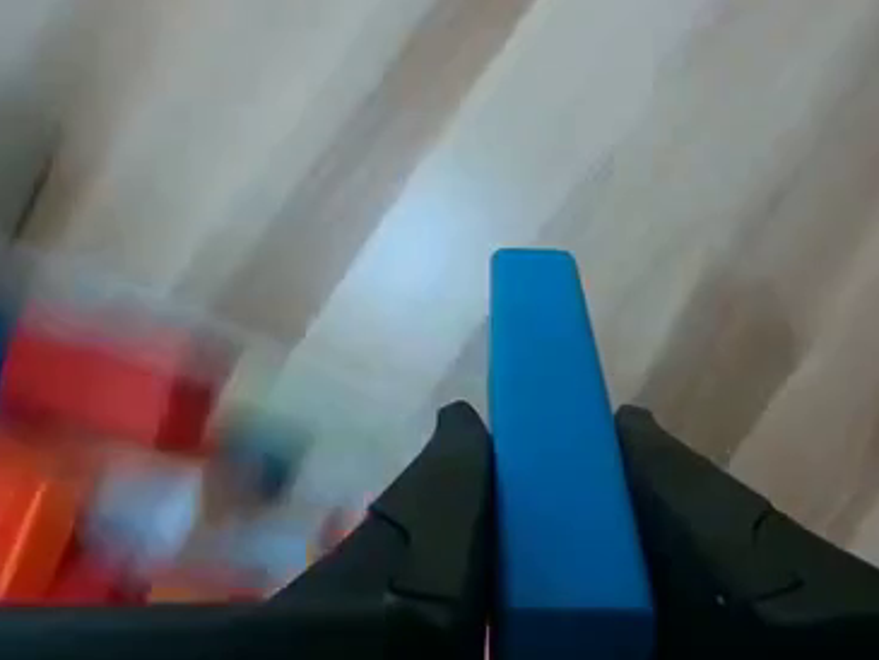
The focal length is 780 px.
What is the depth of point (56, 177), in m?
0.255
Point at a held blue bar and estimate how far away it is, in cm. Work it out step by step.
Pixel: (562, 475)
Endpoints: (497, 495), (629, 495)
Span in pixels = 629 - 497 = 132 px
Real span ~ 1.4 cm
Depth = focal length * real span / span in pixels = 780 * 1.4 / 132 = 8.3 cm
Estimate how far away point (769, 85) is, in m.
0.244
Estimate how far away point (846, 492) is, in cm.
23.7
